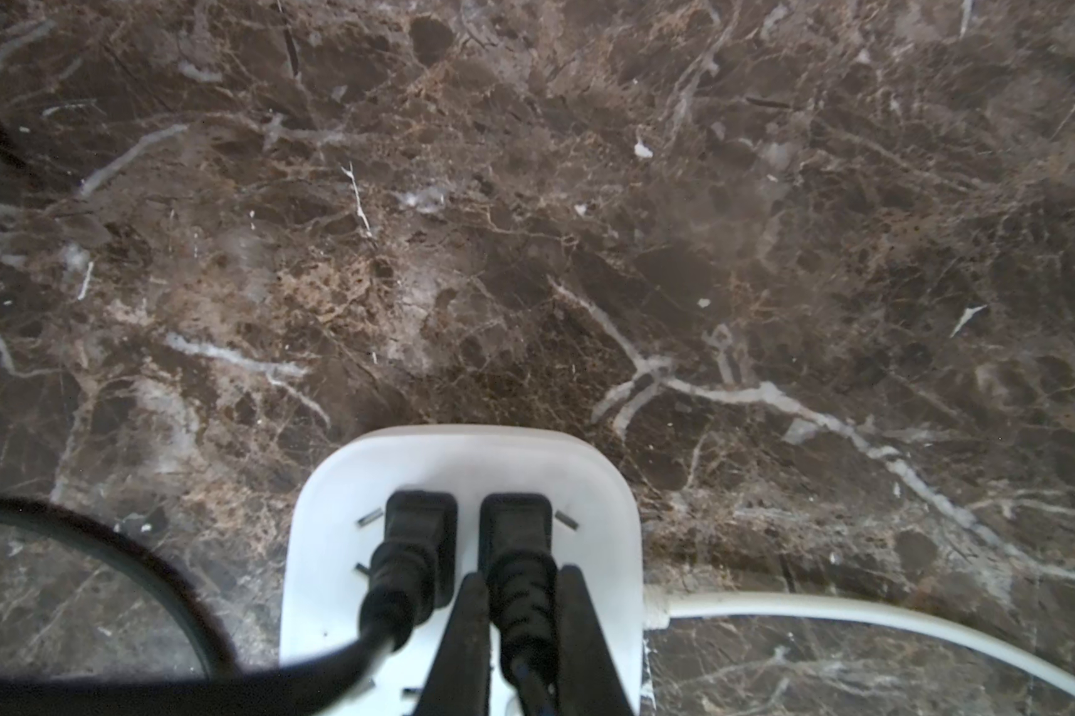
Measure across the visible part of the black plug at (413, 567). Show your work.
Actual size: about 3.7 cm
Edges: (396, 649), (430, 492)
Size in pixels = sqrt((430 - 396)^2 + (649 - 492)^2) = 161 px
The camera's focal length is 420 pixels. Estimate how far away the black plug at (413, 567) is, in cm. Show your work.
Depth = focal length * actual size / size in pixels = 420 * 3.7 / 161 = 9.7 cm
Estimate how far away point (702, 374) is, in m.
0.152
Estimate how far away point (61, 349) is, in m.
0.139
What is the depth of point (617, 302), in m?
0.151
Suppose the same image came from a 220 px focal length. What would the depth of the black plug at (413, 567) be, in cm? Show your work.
Depth = focal length * actual size / size in pixels = 220 * 3.7 / 161 = 5.1 cm
